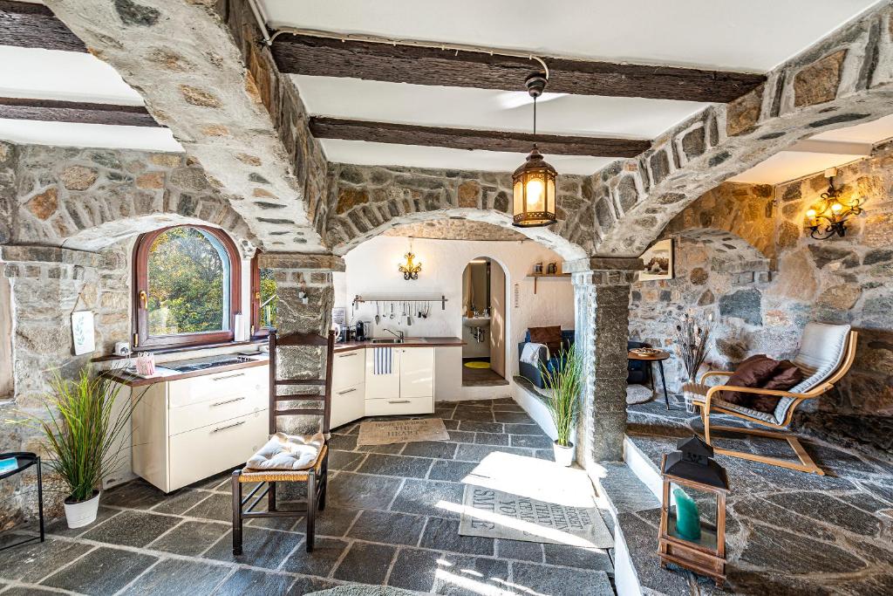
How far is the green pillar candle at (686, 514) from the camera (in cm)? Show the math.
Edge pixels: (682, 489), (686, 540)
True size ≈ 20.1 cm
Size in the image = √((686 − 682)² + (540 − 489)²) = 51 px
Focal length ≈ 370 px
Depth = focal length × true size / size in the image = 370 × 20.1 / 51 = 145.8 cm
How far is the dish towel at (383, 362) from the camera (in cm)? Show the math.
Edge pixels: (383, 347), (383, 375)
True size ≈ 31.2 cm
Size in the image = 375 − 347 = 28 px
Depth = focal length × true size / size in the image = 370 × 31.2 / 28 = 412.3 cm
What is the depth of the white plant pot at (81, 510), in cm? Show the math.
Edge pixels: (63, 505), (100, 497)
True size ≈ 24.0 cm
Size in the image = √((100 − 63)² + (505 − 497)²) = 38 px
Depth = focal length × true size / size in the image = 370 × 24.0 / 38 = 233.7 cm
